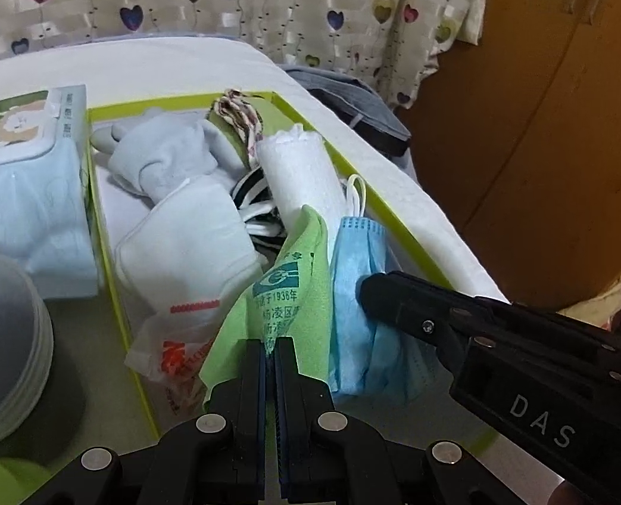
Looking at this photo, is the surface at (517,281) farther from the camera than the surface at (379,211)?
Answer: Yes
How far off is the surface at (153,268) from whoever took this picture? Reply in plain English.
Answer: It's roughly 0.136 m from the lens.
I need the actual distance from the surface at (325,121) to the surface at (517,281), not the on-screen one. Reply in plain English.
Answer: About 0.785 m.
